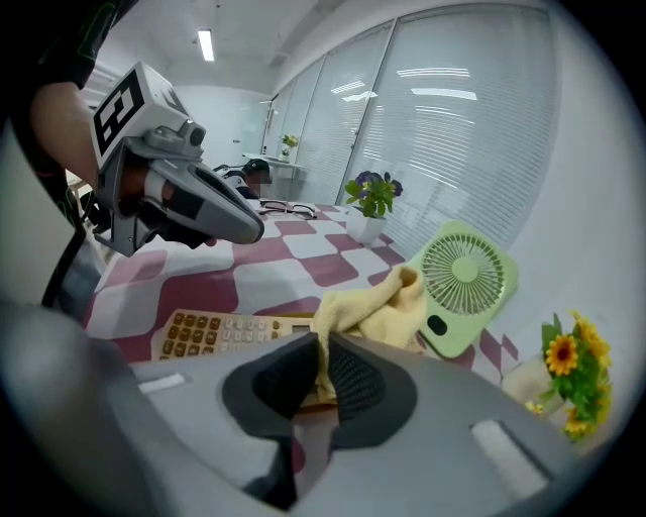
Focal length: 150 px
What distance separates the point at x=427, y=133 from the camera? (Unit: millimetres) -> About 537 mm from the camera.
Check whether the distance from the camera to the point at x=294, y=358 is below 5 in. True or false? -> true
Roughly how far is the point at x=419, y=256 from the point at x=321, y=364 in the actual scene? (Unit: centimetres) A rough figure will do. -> About 18 cm apart.
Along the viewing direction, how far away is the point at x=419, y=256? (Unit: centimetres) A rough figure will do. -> The camera is 20 cm from the point at x=419, y=256.
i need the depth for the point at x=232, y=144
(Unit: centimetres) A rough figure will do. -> Roughly 271 cm from the viewpoint.
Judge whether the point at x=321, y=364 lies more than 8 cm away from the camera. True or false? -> true
